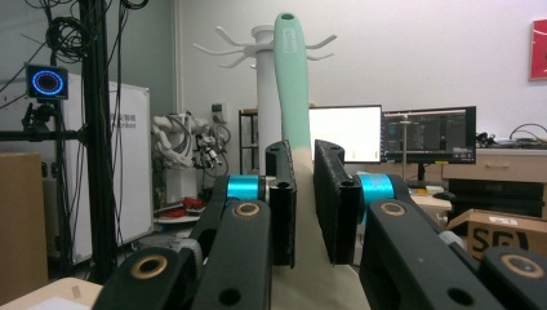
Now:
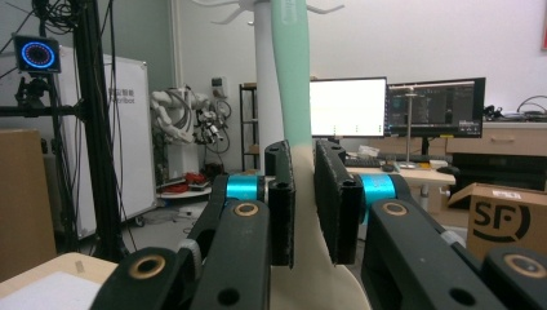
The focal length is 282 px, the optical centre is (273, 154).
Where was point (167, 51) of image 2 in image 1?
[169, 78]
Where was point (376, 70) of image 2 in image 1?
[371, 98]
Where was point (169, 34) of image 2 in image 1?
[172, 62]
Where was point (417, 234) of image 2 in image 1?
on the gripper
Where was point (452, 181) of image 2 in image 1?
[448, 207]
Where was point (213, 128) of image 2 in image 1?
[212, 153]
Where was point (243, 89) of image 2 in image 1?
[242, 115]
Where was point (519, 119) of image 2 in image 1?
[512, 146]
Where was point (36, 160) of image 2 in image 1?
[36, 184]
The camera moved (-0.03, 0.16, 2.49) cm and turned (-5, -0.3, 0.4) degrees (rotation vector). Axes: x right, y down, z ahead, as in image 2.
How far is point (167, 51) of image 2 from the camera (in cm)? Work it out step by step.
In image 1: (169, 78)
Lens distortion: small
With the camera's turn undone = (169, 78) rotated by (5, 0.3, -0.4) degrees = (167, 52)
Parallax in y = 52 − 51 = 1 px, too small to triangulate
Depth ≈ 329.4 cm
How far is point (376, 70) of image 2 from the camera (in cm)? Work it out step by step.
In image 1: (371, 98)
Lens distortion: small
With the camera's turn undone = (371, 98) rotated by (5, 0.3, -0.4) degrees = (374, 71)
Parallax in x = 374 − 376 = -2 px, too small to triangulate
Depth ≈ 257.4 cm
